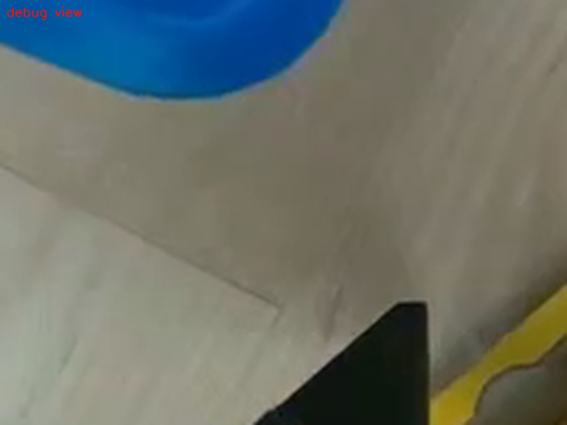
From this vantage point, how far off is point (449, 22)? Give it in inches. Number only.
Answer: 3.8
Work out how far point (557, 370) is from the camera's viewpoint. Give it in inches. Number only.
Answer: 4.3
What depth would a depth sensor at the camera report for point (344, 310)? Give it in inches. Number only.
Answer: 4.4
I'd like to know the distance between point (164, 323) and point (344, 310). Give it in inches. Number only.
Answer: 0.9
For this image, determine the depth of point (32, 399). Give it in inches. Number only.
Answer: 4.8
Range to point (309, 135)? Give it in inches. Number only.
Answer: 4.1
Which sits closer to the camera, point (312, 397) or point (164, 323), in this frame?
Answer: point (312, 397)
